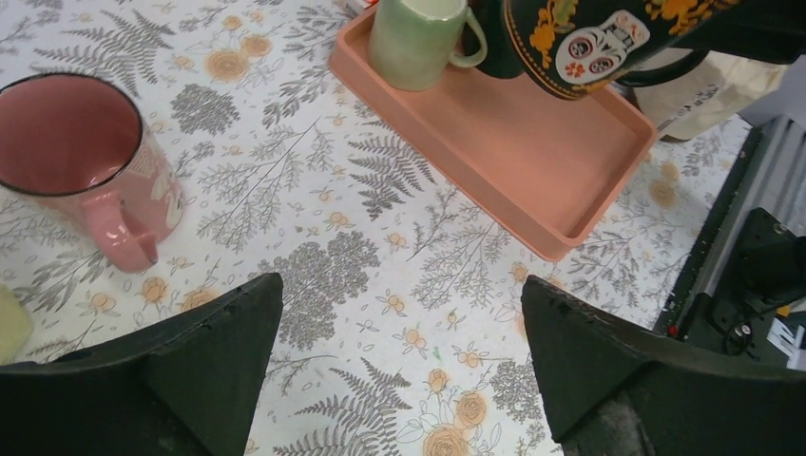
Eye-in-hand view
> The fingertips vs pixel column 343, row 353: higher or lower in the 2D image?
Higher
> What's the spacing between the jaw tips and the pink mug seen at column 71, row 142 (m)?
0.284 m
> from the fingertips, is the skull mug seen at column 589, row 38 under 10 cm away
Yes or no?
No
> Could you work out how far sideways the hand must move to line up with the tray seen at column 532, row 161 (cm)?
Right 14.5 cm
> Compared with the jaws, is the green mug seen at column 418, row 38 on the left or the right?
Right
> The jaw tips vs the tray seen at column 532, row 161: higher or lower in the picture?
Lower
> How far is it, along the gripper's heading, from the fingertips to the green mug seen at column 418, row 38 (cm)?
30.2 cm
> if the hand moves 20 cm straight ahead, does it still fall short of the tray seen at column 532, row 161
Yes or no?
Yes
